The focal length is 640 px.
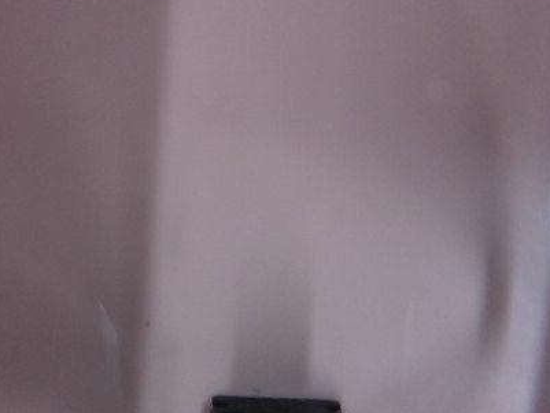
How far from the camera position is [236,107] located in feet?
0.50

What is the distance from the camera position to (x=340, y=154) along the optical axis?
6.11 inches

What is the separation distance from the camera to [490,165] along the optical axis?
0.16 metres

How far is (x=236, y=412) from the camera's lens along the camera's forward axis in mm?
152

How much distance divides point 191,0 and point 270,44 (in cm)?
2.1

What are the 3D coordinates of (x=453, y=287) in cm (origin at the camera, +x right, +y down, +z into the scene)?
(4.4, 2.0, 16.1)

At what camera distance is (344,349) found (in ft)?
0.53

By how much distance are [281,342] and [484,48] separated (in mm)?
85

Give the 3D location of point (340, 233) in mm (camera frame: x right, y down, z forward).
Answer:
(16, 7, 157)

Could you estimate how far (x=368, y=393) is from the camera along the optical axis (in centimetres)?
16.3

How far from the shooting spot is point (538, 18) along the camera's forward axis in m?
0.15

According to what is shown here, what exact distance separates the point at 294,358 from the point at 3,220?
7.9 cm

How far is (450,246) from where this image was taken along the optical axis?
0.525 ft

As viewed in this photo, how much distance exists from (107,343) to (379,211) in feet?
0.24

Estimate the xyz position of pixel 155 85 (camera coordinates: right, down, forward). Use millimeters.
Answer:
(-28, -28, 149)

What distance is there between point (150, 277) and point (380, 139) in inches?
2.56

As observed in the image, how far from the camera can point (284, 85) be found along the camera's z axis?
15.2 centimetres
